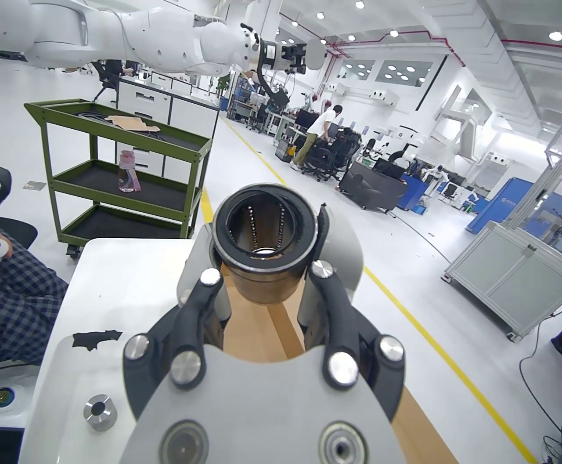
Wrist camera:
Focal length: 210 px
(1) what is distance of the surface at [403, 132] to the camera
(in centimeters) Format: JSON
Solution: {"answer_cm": 333.8}
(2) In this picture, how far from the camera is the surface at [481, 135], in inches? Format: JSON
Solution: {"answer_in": 160.6}
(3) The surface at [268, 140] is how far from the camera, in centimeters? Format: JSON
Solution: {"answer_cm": 548.0}
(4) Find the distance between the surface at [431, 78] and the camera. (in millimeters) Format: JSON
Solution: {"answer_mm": 4385}
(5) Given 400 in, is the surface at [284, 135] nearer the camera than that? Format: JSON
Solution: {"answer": true}
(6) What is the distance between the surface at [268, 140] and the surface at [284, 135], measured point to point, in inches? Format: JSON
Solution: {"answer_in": 46.4}
